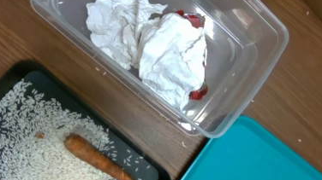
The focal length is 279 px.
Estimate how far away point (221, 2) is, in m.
0.417
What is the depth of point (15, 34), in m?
0.384
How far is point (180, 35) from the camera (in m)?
0.387
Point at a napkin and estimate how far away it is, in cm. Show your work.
Pixel: (156, 49)
Edge pixels: (142, 31), (204, 81)
Span in the image = sqrt((204 - 142)^2 + (81 - 31)^2) = 80 px
True span: about 11.1 cm
Depth = focal length * true span / span in the image = 279 * 11.1 / 80 = 38.7 cm
